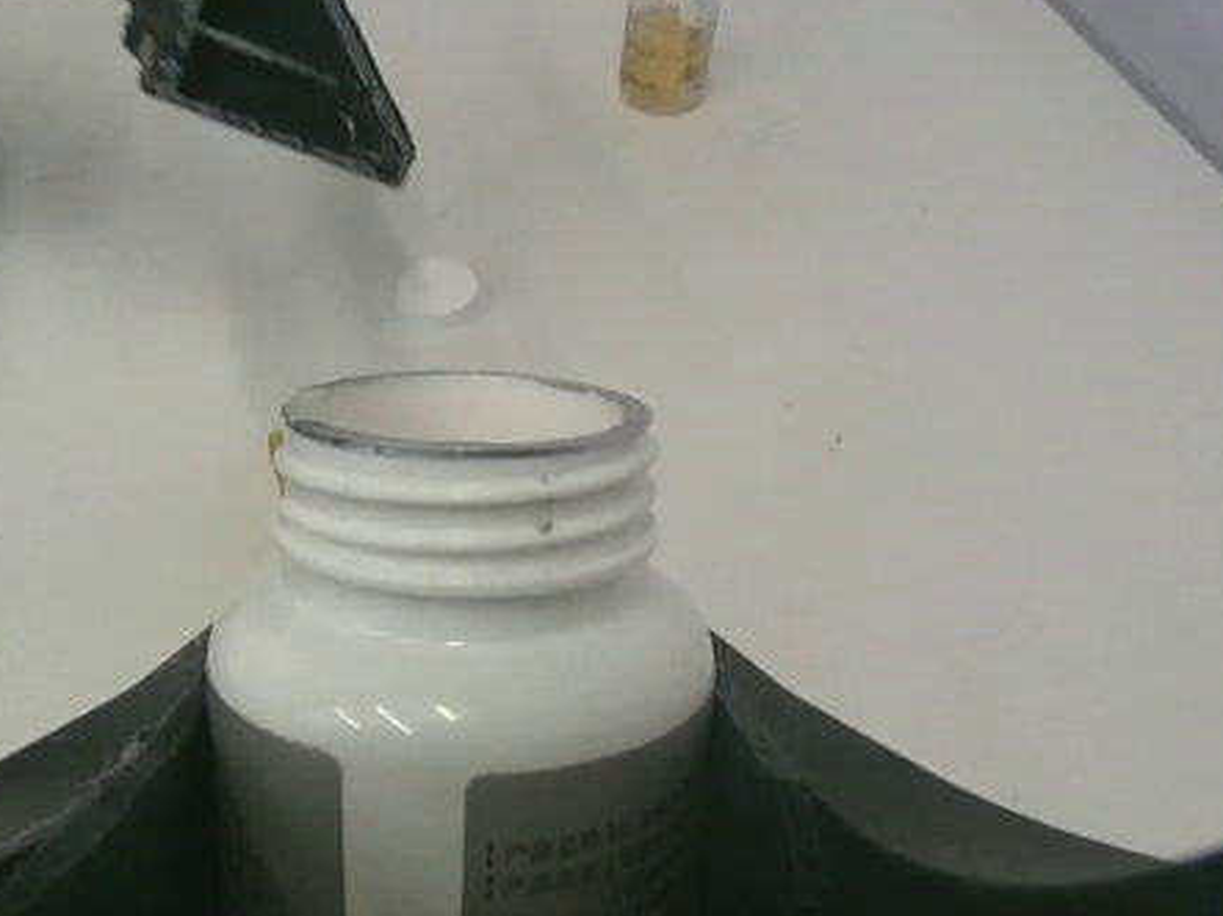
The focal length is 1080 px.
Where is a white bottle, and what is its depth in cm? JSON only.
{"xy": [457, 682], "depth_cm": 8.7}
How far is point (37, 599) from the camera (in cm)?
43.7
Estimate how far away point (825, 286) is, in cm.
54.0
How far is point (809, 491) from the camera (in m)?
0.468
